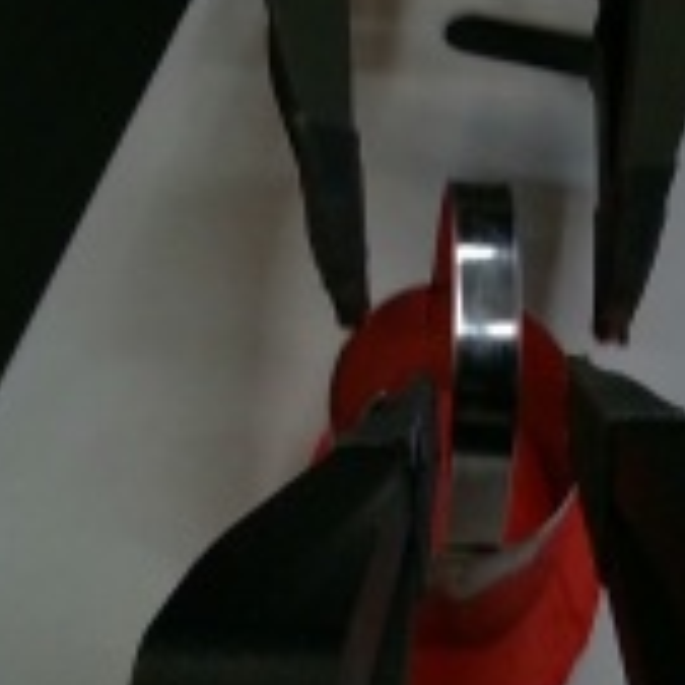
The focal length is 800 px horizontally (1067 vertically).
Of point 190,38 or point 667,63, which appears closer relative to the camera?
point 667,63

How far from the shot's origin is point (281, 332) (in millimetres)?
239

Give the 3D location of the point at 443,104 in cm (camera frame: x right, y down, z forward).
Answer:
(3.8, -6.6, 29.0)

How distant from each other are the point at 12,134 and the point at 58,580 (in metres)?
0.128

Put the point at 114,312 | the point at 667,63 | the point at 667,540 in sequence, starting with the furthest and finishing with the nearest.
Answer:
1. the point at 114,312
2. the point at 667,63
3. the point at 667,540

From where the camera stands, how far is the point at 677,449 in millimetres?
99

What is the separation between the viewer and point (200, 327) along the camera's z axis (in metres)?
0.240

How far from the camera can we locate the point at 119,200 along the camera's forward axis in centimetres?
26.7

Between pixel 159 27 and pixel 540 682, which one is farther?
pixel 159 27

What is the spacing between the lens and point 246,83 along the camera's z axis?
11.63 inches

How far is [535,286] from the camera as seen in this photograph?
249mm

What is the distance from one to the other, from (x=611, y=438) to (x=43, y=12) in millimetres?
273

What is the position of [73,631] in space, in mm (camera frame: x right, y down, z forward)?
(-62, 51, 198)

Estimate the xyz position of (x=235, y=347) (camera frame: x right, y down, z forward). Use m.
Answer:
(-0.030, 0.001, 0.237)

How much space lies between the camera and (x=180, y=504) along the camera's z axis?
21.4 cm

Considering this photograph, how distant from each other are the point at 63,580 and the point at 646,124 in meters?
0.163

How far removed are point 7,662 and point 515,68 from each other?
22.2cm

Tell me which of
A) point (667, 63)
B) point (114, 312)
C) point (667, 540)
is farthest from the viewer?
point (114, 312)

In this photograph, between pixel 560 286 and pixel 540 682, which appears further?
pixel 560 286

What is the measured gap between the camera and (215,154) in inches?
10.88

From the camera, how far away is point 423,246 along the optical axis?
25.7 centimetres

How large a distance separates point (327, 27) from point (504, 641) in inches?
4.37

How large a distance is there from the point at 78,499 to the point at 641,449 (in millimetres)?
157
